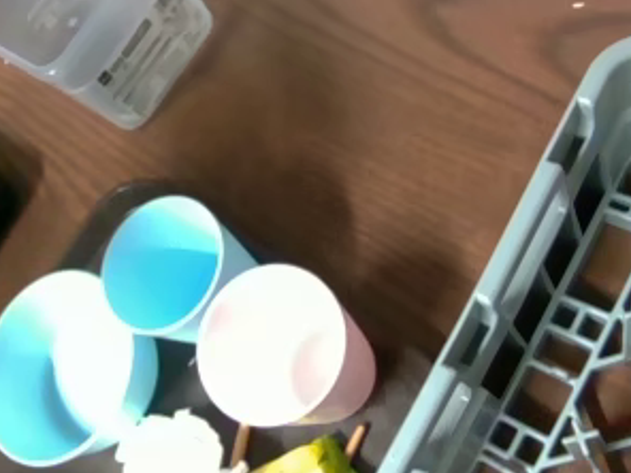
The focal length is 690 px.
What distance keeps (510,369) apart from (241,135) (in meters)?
0.245

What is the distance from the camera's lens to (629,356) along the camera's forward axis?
0.327 meters

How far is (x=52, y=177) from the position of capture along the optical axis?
545 millimetres

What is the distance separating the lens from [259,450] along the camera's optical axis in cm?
39.5

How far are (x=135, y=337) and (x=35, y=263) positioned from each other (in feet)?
0.532

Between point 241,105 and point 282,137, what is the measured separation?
46 mm

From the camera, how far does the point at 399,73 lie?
1.477 feet

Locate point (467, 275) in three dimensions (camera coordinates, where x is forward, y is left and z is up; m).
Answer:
(0.385, -0.084, -0.022)

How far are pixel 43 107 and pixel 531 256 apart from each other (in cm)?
43.9

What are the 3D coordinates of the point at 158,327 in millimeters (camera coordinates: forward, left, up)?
(377, 86, -50)

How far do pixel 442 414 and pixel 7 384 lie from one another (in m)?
0.301

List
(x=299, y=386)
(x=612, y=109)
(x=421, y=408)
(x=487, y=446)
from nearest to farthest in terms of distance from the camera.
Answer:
1. (x=421, y=408)
2. (x=612, y=109)
3. (x=487, y=446)
4. (x=299, y=386)

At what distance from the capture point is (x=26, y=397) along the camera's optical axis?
446 millimetres

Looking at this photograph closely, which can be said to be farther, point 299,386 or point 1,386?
point 1,386

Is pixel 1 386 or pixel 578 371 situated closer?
pixel 578 371

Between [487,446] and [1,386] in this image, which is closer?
[487,446]

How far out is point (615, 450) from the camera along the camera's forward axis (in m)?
0.325

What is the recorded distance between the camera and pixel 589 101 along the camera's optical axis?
0.959ft

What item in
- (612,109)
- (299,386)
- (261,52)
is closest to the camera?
(612,109)

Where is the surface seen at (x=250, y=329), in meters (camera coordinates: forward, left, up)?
(0.350, 0.033, -0.047)

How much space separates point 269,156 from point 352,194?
0.070 meters

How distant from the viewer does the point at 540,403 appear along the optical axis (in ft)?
1.130

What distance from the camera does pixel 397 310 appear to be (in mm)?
395
